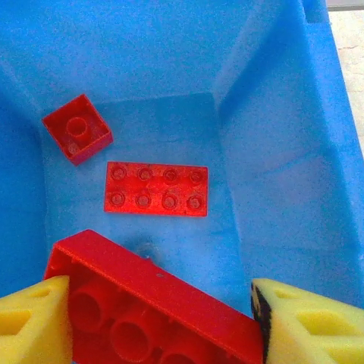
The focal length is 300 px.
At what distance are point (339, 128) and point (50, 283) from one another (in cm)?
10.8

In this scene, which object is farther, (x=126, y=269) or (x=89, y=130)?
(x=89, y=130)

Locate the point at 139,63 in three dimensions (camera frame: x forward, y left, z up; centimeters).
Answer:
(16.8, 2.4, 6.8)

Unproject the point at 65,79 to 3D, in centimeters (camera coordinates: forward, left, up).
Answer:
(16.6, 6.7, 5.9)

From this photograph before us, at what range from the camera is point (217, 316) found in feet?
0.278

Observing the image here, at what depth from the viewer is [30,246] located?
0.156 metres

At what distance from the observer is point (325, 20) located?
115 millimetres

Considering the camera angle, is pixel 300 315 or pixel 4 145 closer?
pixel 300 315

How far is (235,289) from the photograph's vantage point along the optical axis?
0.198 metres

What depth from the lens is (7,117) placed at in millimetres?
143

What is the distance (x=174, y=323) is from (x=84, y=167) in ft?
0.459

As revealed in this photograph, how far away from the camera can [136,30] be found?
14.2 centimetres

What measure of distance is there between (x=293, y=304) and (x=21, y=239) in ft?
0.429

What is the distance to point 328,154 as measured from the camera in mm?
110

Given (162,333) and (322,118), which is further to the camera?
(322,118)

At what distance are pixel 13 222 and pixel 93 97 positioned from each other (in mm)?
96

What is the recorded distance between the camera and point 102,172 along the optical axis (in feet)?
0.655
